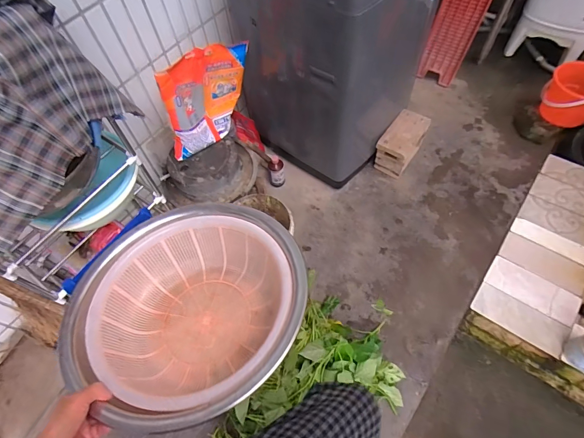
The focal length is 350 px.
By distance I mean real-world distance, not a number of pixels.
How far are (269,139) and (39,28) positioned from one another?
1.036 m

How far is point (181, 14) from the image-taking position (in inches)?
45.71

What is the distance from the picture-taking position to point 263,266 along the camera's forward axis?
63.4 cm

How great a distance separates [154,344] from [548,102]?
5.516 feet

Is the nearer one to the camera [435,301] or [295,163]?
[435,301]

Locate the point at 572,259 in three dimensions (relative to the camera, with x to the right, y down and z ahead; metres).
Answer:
(0.983, 0.143, 1.280)

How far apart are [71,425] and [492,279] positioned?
52.44 inches

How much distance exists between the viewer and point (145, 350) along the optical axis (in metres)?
0.570

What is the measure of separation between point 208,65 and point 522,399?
5.199ft

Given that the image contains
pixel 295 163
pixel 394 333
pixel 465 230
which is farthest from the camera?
pixel 295 163

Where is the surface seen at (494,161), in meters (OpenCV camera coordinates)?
(0.848, -0.241, 1.509)

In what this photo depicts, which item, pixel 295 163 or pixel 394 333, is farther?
pixel 295 163

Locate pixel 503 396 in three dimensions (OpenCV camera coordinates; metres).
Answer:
(0.749, 0.631, 1.276)

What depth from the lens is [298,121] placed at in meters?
1.357

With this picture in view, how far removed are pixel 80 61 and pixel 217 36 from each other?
0.746m

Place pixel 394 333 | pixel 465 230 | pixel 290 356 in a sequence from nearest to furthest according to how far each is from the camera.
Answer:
pixel 290 356
pixel 394 333
pixel 465 230

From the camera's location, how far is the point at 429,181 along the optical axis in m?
1.510

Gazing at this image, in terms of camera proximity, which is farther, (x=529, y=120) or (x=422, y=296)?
(x=529, y=120)

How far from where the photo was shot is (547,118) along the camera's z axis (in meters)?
1.476

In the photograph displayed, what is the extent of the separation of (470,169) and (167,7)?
1.311 meters

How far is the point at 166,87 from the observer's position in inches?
42.59

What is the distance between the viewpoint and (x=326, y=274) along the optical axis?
1345 millimetres

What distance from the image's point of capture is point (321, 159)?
1.424 meters
